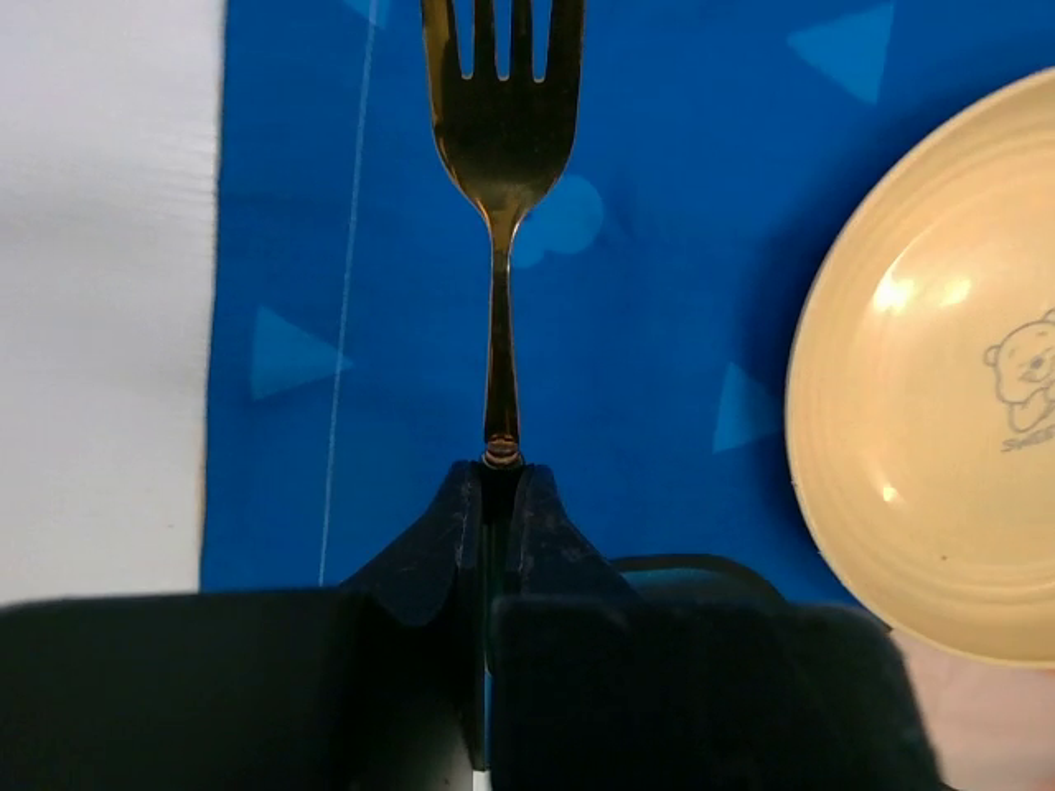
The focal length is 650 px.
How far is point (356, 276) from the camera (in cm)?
20.8
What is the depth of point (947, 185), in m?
0.204
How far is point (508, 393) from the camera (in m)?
0.131
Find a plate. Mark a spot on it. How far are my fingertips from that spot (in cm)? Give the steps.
Where the fingertips would meet: at (506, 475), depth: about 14.9 cm
Plate: at (920, 404), depth: about 22.5 cm
Ahead = object depth - fingertip depth = 22.5 - 14.9 = 7.6 cm
Right of the fingertips: about 14.3 cm
Down from the fingertips: about -1.6 cm
Straight-line distance = sqrt(ahead^2 + right^2 + down^2) = sqrt(7.6^2 + 14.3^2 + (-1.6)^2) = 16.3 cm
